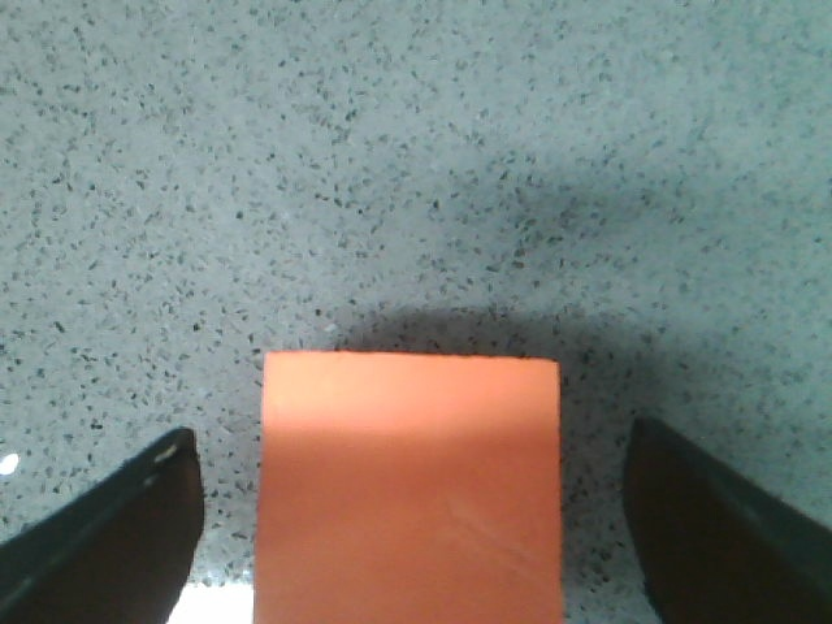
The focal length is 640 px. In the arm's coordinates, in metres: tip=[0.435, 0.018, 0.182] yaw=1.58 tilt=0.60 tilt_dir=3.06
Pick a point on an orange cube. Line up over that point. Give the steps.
Orange cube: pixel (412, 521)
Going straight down, the gripper lands at: (425, 471)
Gap right in the image ≈ -0.003 m
Gap up in the image ≈ -0.009 m
Image right, in the arm's axes = (cos(yaw), sin(yaw)) = (cos(1.58), sin(1.58)) = (-0.009, 1.000)
Image up, in the arm's axes = (-sin(yaw), cos(yaw)) = (-1.000, -0.009)
Move = gap right × image right + gap up × image up = -0.003 × (-0.009, 1.000) + (-0.009) × (-1.000, -0.009) = (0.009, -0.003) m
Goal = tip + move = (0.435, 0.018) + (0.009, -0.003) = (0.444, 0.015) m
Length of the move = √(0.009² + (-0.003)²) = 0.009 m
Already lined up (within 0.02 m)? 0.009 < 0.02, so yes
